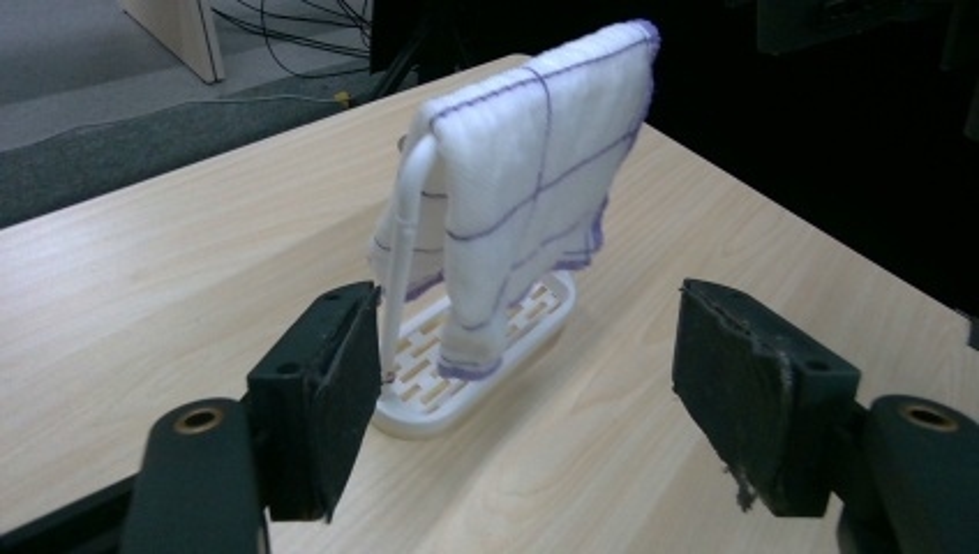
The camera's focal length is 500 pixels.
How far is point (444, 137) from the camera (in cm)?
14.9
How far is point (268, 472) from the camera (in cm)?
6.8
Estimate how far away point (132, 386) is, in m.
0.273
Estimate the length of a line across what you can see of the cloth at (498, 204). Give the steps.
Actual size ≈ 14.5 cm
Edges: (441, 374), (552, 49)
Apparent size = √((552 - 441)² + (374 - 49)²) = 343 px
